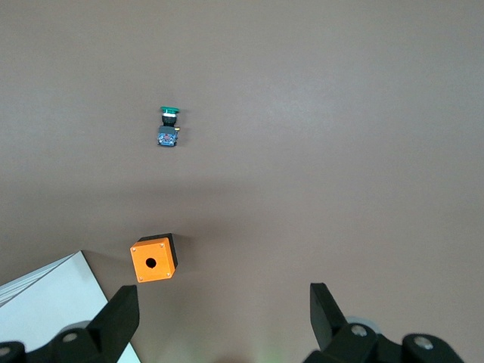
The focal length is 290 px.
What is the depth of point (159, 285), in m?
0.68
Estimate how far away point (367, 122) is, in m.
0.62
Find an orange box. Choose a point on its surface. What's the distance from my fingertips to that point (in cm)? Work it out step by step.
Where the fingertips would meet: pixel (224, 289), depth ~ 16.4 cm
Orange box: pixel (153, 255), depth ~ 59.7 cm
Ahead = object depth - fingertip depth = 59.7 - 16.4 = 43.3 cm
Right of the fingertips ~ -17.3 cm
Down from the fingertips ~ 8.9 cm
Total distance = sqrt(ahead**2 + right**2 + down**2) = sqrt(43.3**2 + (-17.3)**2 + 8.9**2) = 47.5 cm
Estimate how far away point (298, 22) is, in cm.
58.5
